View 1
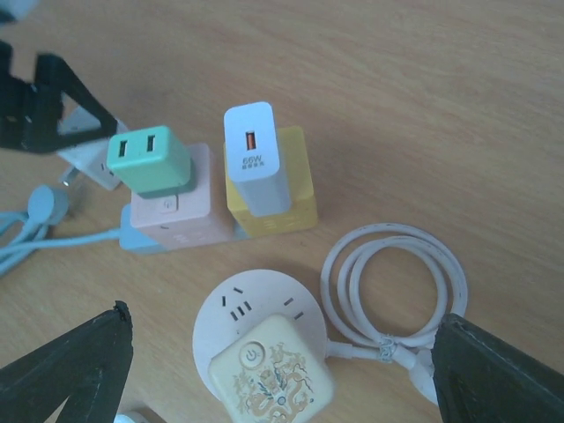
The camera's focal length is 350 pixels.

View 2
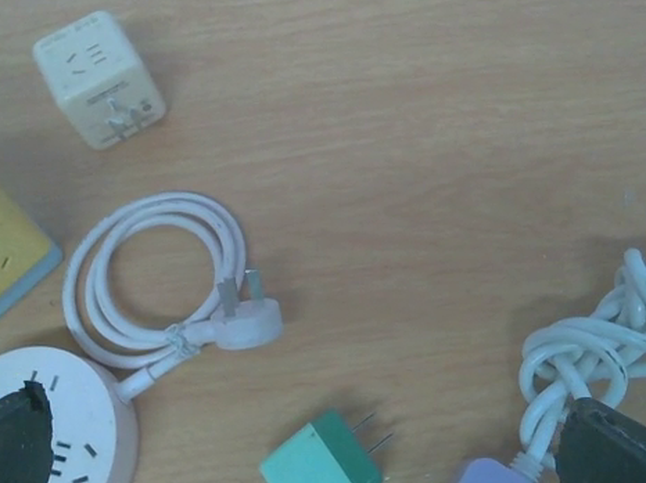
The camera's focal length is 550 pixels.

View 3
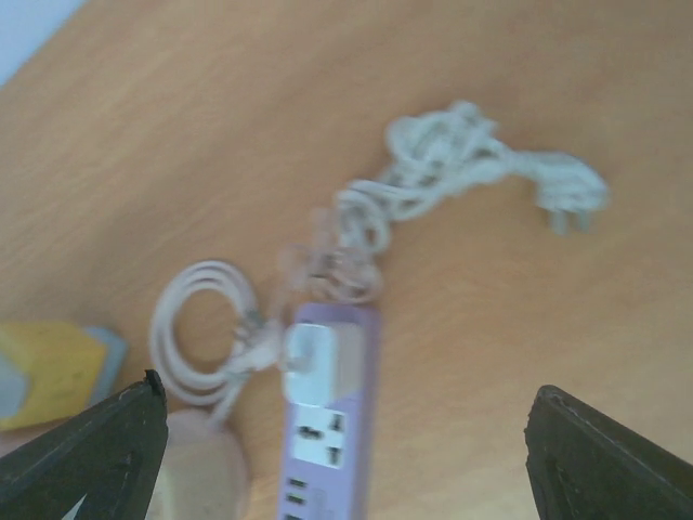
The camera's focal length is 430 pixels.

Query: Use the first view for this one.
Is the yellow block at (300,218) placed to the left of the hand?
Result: No.
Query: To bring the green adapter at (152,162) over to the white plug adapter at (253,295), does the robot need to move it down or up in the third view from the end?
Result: down
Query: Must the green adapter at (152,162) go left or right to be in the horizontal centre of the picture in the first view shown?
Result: right
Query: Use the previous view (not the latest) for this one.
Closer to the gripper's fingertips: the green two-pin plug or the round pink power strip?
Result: green two-pin plug
